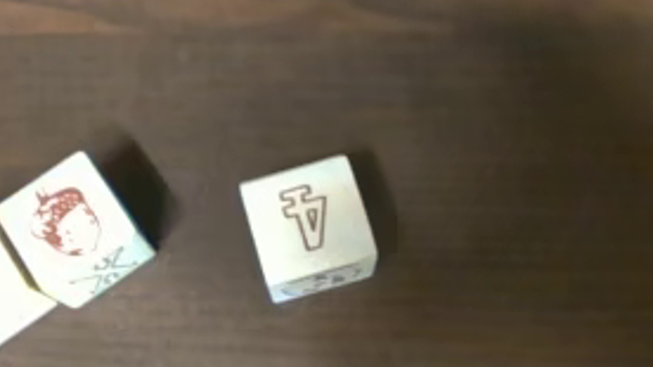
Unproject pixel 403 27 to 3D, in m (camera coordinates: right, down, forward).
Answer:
(0.024, -0.049, 0.257)

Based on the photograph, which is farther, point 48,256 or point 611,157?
point 611,157

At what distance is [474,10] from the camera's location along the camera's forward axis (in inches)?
10.18

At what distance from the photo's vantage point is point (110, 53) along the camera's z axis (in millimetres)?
254

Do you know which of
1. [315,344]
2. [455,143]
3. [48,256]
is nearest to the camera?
[48,256]

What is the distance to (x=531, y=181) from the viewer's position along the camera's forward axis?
240 mm

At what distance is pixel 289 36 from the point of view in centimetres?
25.6

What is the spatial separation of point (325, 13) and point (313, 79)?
24 millimetres

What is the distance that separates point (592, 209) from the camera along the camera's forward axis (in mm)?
237

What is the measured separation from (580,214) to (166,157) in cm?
12.7

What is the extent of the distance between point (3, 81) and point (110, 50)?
0.122ft

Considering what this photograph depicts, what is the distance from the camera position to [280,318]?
225 mm

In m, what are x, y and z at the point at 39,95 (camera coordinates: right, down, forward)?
(-0.095, -0.029, 0.248)

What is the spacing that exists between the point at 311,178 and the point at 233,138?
47mm

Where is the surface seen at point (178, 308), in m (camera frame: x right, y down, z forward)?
(-0.045, 0.038, 0.226)

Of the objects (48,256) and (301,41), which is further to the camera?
(301,41)

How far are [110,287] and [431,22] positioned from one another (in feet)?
0.434

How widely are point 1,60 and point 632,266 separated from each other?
209mm

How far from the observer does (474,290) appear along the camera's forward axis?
0.229 metres

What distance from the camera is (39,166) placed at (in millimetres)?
240

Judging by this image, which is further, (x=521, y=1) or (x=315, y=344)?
(x=521, y=1)

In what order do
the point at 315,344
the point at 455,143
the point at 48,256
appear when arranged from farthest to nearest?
the point at 455,143 → the point at 315,344 → the point at 48,256

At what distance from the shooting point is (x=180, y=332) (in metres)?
0.223
